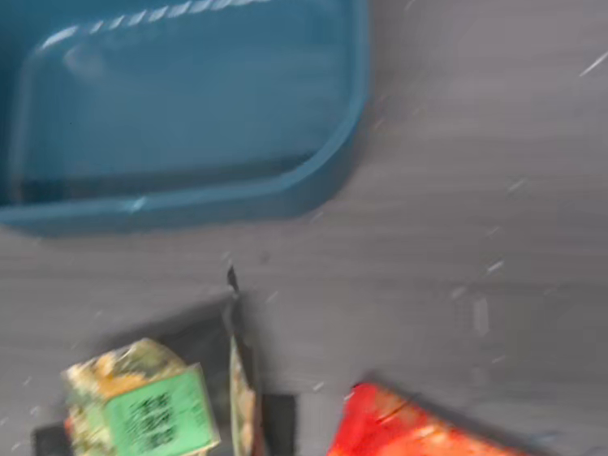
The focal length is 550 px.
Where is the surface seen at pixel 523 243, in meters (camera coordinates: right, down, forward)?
(0.107, 0.009, 0.274)

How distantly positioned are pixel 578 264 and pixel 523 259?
0.024 m

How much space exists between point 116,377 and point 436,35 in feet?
0.798

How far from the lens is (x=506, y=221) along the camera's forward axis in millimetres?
280

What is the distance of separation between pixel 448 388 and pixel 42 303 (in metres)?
0.241

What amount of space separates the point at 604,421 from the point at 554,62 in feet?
0.556

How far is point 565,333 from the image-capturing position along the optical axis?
257 mm

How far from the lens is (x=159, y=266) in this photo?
31.5cm

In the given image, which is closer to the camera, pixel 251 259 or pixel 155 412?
pixel 155 412

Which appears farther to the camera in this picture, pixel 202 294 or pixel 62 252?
pixel 62 252

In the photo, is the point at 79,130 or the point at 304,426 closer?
the point at 304,426

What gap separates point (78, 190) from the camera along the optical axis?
1.105ft

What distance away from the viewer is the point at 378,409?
252 millimetres

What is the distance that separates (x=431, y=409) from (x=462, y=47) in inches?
7.17

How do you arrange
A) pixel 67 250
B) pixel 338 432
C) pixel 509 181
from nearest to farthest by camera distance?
pixel 338 432
pixel 509 181
pixel 67 250

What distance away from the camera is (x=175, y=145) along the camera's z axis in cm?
33.2

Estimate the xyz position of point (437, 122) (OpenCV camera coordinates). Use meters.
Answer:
(0.070, -0.051, 0.304)

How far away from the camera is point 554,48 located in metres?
0.303

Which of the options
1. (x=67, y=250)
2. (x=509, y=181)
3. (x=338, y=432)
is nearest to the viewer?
(x=338, y=432)

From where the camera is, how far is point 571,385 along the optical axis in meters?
0.249

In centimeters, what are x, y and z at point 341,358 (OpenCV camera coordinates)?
(1.8, 6.3, 27.6)

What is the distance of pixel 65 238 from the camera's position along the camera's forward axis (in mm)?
335
